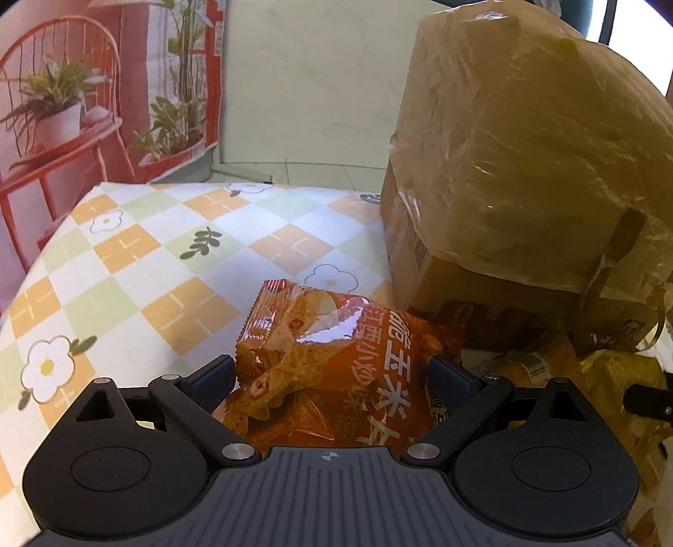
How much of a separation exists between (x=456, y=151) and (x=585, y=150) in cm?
7.0

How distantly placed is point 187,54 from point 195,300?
3.393 feet

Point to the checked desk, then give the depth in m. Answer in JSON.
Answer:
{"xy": [138, 260], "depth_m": 0.236}

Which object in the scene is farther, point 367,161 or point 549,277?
point 367,161

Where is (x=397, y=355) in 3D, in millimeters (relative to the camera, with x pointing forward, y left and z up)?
(127, -26, -30)

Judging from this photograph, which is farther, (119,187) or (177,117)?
(177,117)

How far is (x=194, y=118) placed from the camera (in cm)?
95.2

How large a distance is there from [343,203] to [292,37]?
1.238 meters

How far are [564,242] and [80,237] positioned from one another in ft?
1.335

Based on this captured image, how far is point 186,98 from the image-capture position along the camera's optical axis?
865 millimetres

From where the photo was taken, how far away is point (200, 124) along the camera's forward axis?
100.0cm

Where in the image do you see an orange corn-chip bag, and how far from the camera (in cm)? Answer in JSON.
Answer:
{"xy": [336, 370], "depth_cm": 11.5}

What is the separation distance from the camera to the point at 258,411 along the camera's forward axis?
11.1cm

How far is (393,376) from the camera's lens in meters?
0.119

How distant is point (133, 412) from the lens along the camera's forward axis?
8.0 centimetres

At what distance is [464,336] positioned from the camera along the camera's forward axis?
210 millimetres

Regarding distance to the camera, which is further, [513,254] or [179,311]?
[179,311]

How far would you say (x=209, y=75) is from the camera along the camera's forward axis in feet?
3.000

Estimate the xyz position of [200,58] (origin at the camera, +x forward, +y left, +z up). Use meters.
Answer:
(0.827, 0.480, 0.805)
